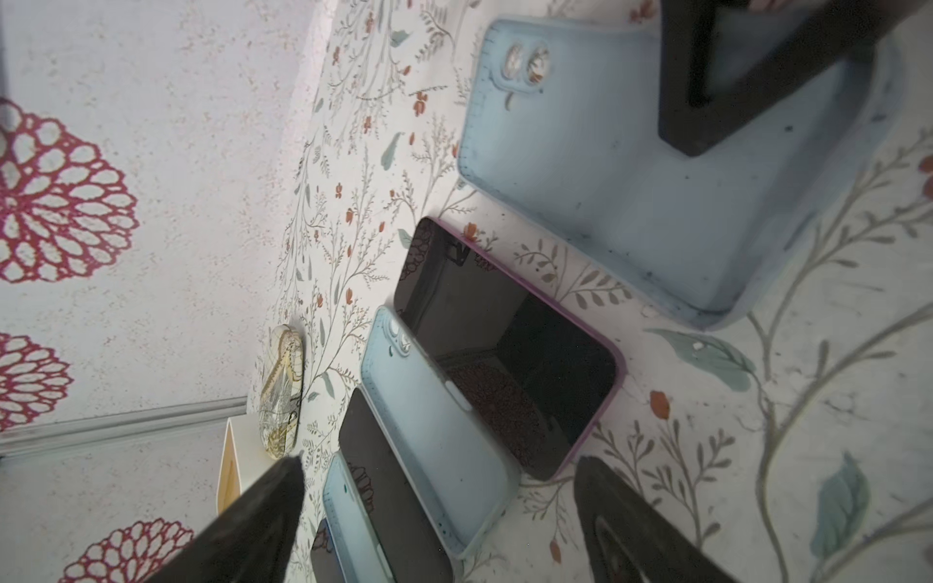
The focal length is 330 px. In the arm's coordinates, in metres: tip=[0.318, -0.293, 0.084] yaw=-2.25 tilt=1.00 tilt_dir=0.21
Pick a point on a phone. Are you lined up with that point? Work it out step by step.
Phone: at (532, 367)
Going straight down, the gripper lands at: (563, 425)
Gap right in the image ≈ -0.013 m
Gap up in the image ≈ 0.021 m
Image right, in the arm's axes = (cos(yaw), sin(yaw)) = (cos(-2.25), sin(-2.25)) = (-0.628, -0.778)
Image up, in the arm's axes = (-sin(yaw), cos(yaw)) = (0.778, -0.628)
Move = gap right × image right + gap up × image up = -0.013 × (-0.628, -0.778) + 0.021 × (0.778, -0.628) = (0.025, -0.003) m
New position = tip + move = (0.318, -0.293) + (0.025, -0.003) = (0.343, -0.296) m
Length of the move = √(0.025² + (-0.003)²) = 0.025 m
Lined up (within 0.02 m)? 0.025 ≥ 0.02, so no
